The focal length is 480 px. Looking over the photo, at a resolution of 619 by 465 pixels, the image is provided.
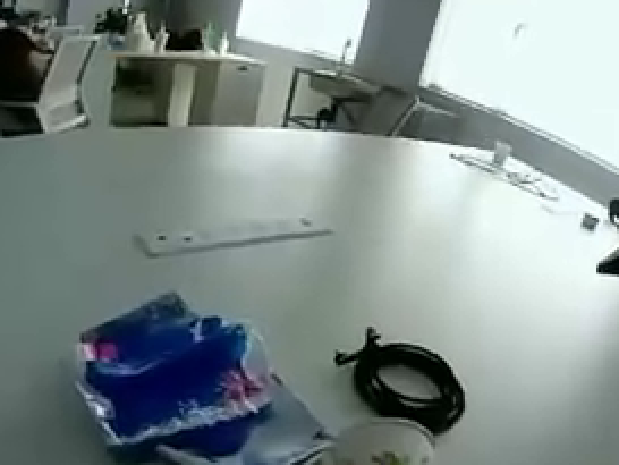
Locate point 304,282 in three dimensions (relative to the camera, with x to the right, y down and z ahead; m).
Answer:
(-0.005, 0.059, 0.564)

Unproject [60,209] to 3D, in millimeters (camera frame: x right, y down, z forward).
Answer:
(-348, -45, 608)

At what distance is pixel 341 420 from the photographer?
36.7 centimetres

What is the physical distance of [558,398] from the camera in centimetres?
46.3

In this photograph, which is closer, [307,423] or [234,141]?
[307,423]

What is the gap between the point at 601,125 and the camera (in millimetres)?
2209

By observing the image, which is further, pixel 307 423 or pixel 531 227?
pixel 531 227

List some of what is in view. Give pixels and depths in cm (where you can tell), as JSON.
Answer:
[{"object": "crumpled blue snack bag", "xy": [173, 373], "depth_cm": 32.8}, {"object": "coiled black cable", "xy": [409, 382]}, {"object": "long white power strip", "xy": [232, 234], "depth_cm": 64.2}]

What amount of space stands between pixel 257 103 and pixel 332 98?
71.0cm

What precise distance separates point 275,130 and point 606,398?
1.059m

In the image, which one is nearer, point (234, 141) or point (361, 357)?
point (361, 357)

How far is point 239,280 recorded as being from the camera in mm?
539

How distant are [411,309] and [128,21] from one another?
10.998ft

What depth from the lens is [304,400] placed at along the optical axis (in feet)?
1.246

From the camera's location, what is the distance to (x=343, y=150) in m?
1.271

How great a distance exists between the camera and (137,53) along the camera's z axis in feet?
10.183

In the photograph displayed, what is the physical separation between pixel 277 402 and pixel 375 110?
69.30 inches

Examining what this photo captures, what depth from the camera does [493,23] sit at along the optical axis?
103.92 inches
